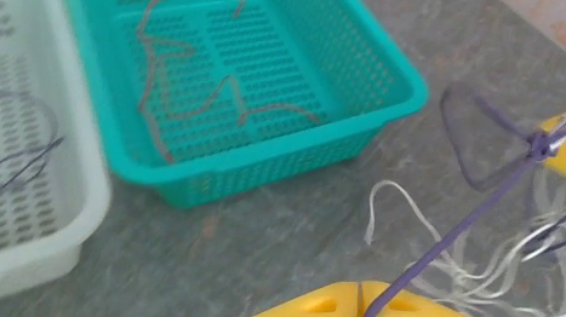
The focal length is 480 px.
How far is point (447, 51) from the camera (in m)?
0.641
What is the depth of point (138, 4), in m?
0.559
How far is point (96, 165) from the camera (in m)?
0.308
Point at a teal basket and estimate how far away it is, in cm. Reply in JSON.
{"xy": [303, 46], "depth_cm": 56.5}
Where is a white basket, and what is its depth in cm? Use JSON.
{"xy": [29, 230], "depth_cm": 37.0}
